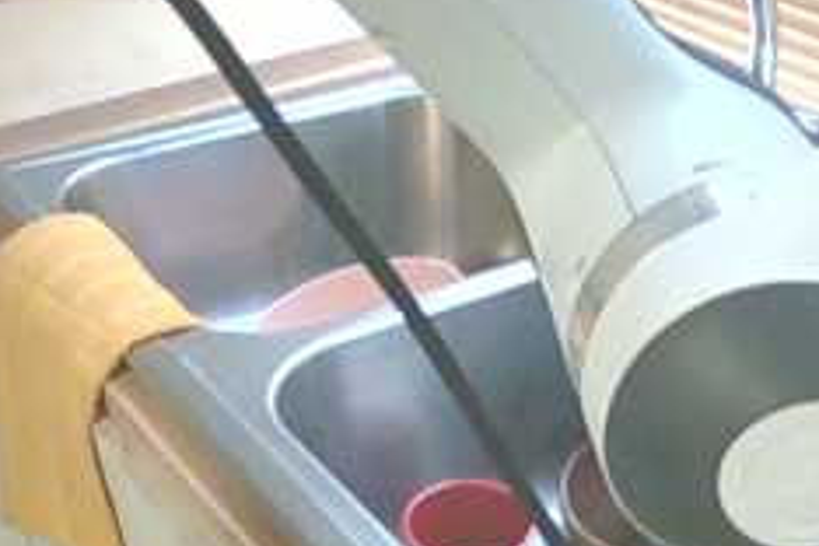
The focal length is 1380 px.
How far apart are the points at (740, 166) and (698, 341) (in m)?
0.068
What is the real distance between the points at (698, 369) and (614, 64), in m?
0.124
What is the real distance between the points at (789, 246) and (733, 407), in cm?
4.1
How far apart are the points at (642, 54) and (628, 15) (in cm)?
1.2
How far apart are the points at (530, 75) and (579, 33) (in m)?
0.018
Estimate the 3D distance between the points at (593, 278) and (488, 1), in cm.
8.2
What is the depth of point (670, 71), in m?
0.405
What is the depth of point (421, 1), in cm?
36.8
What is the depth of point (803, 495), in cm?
33.5
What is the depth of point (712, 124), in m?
0.388
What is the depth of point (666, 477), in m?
0.335
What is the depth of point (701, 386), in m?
0.321
